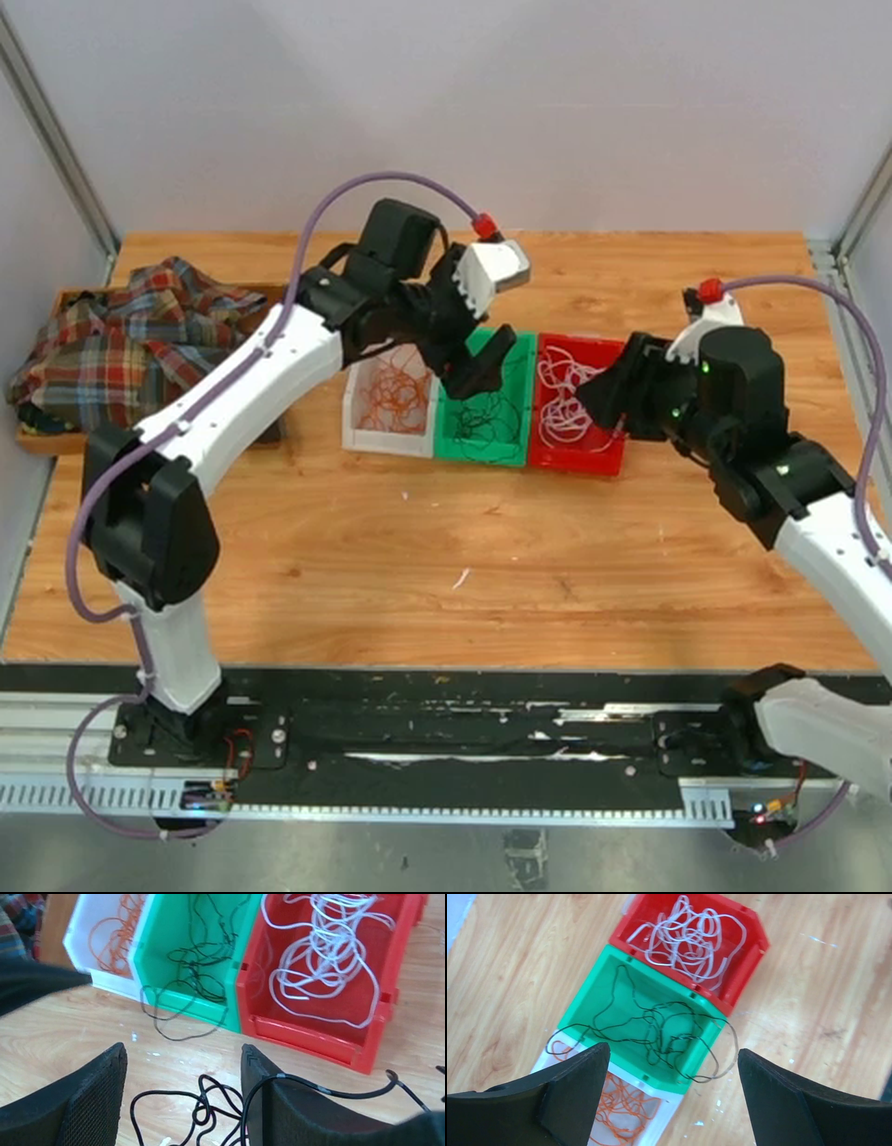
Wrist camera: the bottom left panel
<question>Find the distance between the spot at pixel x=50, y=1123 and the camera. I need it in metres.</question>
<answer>0.071 m</answer>
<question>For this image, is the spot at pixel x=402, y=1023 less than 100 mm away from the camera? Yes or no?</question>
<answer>no</answer>
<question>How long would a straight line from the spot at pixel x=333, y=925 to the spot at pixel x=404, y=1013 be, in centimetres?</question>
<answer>10.5 cm</answer>
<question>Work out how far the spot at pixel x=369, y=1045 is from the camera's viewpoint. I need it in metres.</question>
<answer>0.277 m</answer>
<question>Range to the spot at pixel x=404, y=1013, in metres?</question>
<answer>0.323 m</answer>
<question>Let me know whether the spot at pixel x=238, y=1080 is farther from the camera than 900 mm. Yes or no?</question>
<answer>no</answer>
